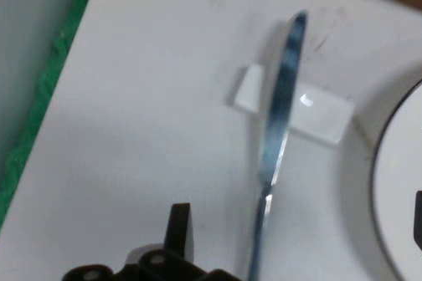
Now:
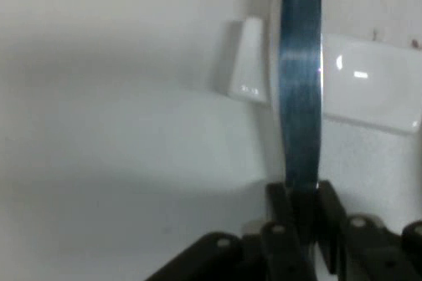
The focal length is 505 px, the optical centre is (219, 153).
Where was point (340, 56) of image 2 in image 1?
[304, 95]
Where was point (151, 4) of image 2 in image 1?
[199, 50]
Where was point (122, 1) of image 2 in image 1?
[182, 45]
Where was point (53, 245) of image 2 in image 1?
[107, 181]
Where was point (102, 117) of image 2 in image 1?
[155, 109]
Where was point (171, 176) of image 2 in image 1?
[189, 151]
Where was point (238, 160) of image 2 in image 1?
[231, 148]
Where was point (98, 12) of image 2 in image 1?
[166, 48]
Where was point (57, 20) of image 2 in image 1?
[141, 49]
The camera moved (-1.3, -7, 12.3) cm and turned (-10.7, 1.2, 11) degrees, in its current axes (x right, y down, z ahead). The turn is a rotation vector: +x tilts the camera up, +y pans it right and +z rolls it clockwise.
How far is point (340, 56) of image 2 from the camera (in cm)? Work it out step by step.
In image 1: (304, 95)
Lens distortion: small
With the camera's turn undone = (304, 95) rotated by (10.7, -1.2, -11) degrees = (274, -18)
Parallax in y = -18 − 56 = -74 px
Pixels from centre = -18 − 153 = -171 px
Depth = (focal length × move down − pixels from centre × move ahead) / parallax = (505 × (-7) − (-171) × 12.3) / (-74) = (-3535 − (-2103.3)) / (-74) = -1431.7 / (-74) = 19.3 cm
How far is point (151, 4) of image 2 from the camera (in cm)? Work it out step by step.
In image 1: (199, 50)
Lens distortion: small
With the camera's turn undone = (199, 50) rotated by (10.7, -1.2, -11) degrees = (157, -46)
Parallax in y = -46 − 4 = -50 px
Pixels from centre = -46 − 153 = -199 px
Depth = (focal length × move down − pixels from centre × move ahead) / parallax = (505 × (-7) − (-199) × 12.3) / (-50) = (-3535 − (-2447.7)) / (-50) = -1087.3 / (-50) = 21.7 cm
